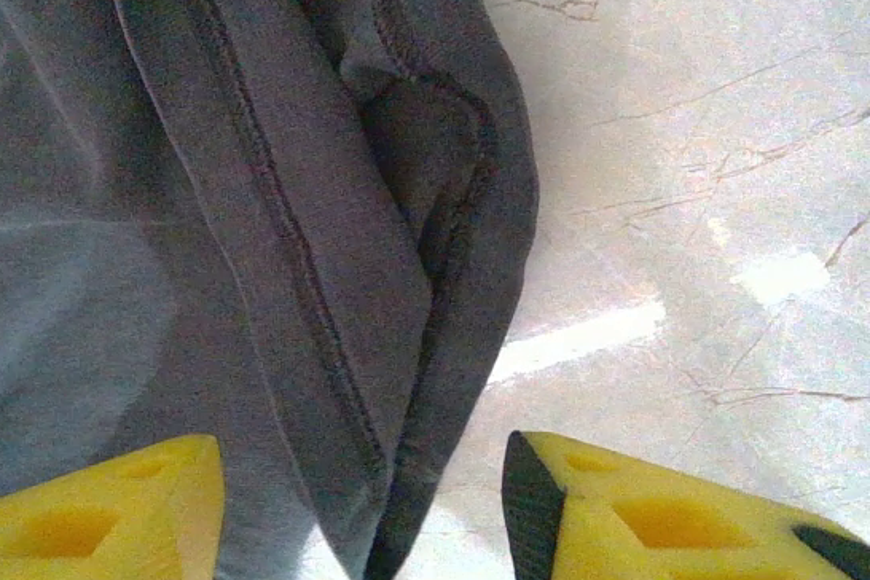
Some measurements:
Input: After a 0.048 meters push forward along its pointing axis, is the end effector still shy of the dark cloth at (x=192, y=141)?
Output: yes
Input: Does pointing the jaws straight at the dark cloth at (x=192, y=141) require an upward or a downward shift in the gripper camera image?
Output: In the picture, up.
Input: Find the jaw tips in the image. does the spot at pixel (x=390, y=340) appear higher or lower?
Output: In the image, the spot at pixel (x=390, y=340) appears higher than the jaw tips.
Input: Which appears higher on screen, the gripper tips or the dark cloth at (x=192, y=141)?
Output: The dark cloth at (x=192, y=141) is higher in the 2D image.
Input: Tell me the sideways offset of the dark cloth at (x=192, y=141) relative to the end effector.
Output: My estimate is 0.039 meters left.
